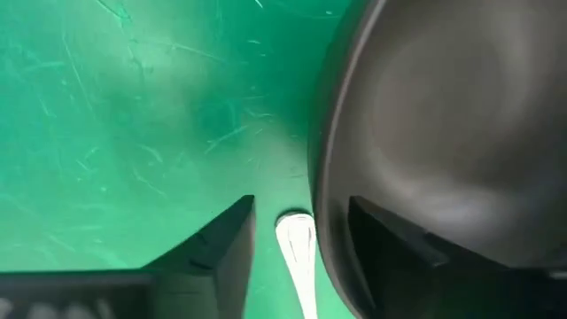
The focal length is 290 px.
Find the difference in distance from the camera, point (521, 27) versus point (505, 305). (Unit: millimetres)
71 millimeters.

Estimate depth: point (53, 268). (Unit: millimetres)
144 millimeters.

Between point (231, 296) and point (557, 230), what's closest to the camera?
Point (231, 296).

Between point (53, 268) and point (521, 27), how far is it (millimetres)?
239 millimeters.

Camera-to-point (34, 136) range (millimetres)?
119 millimeters.

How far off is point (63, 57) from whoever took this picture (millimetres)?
110 millimeters.

